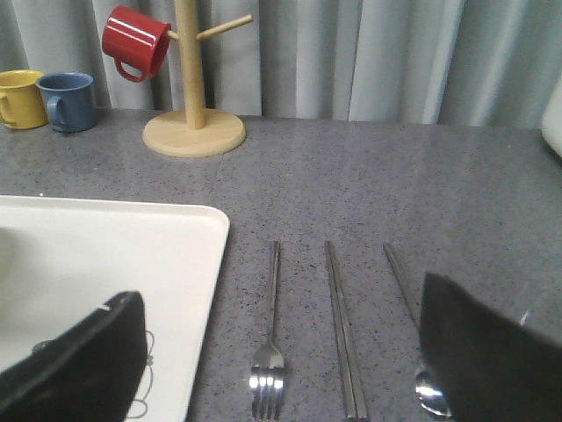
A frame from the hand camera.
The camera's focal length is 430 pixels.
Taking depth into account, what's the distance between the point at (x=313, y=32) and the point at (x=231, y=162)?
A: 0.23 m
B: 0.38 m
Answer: A
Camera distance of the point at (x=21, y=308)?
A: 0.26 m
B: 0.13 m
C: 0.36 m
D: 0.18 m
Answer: C
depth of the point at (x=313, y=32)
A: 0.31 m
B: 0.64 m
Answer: B
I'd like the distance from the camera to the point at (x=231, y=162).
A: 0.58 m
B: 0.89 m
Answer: A
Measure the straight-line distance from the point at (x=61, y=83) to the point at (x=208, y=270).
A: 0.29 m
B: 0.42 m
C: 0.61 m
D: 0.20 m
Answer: B
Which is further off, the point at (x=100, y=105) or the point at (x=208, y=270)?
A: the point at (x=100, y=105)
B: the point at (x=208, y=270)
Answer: A
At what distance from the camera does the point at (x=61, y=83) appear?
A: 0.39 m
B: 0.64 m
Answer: B
